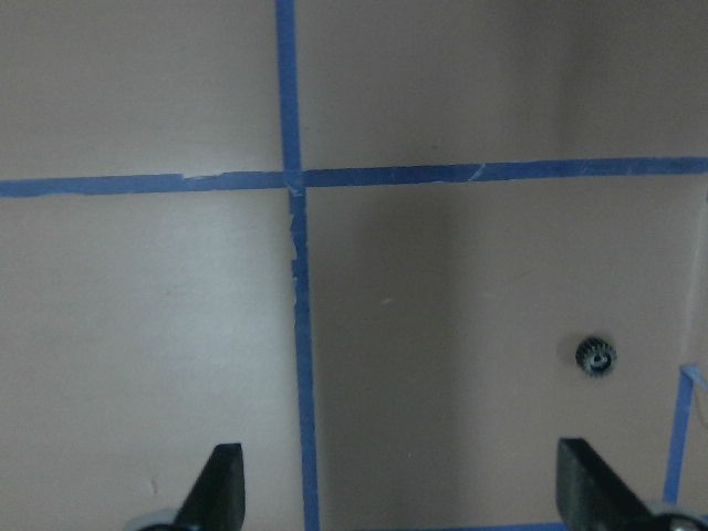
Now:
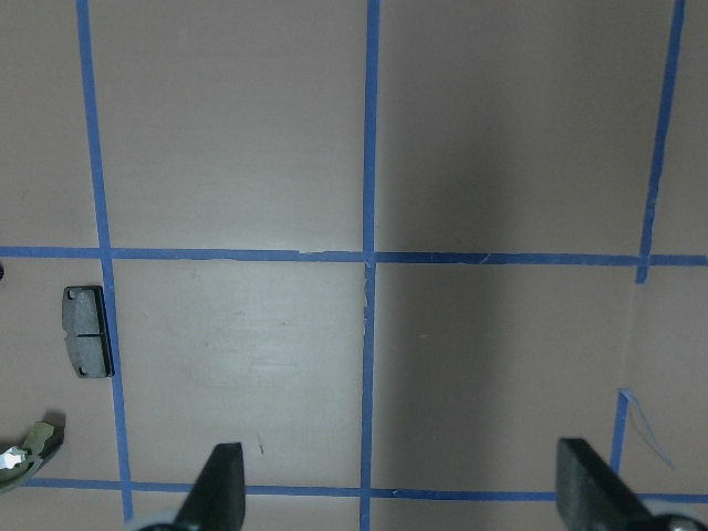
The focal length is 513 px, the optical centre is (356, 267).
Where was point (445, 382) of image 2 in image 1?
[423, 370]
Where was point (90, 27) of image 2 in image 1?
out of view
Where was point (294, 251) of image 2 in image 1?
[175, 176]
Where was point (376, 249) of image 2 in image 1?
[305, 166]
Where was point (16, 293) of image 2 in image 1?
out of view
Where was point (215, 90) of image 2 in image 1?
out of view
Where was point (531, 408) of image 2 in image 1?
[553, 402]
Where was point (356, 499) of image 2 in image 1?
out of view
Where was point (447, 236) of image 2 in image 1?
[415, 139]
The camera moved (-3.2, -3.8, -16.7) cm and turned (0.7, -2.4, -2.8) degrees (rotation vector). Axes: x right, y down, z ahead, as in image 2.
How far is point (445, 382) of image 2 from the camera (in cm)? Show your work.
Match in image 1: (423, 370)
Lens distortion: small
Corrected for the turn = (423, 370) rotated by (-0.7, 2.4, 2.8) degrees = (440, 381)
Parallax in x = 440 − 445 = -5 px, too small to triangulate
Depth ≈ 48.1 cm
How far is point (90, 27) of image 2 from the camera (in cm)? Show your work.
Match in image 1: out of view, so can't triangulate
Depth ≈ 42.3 cm
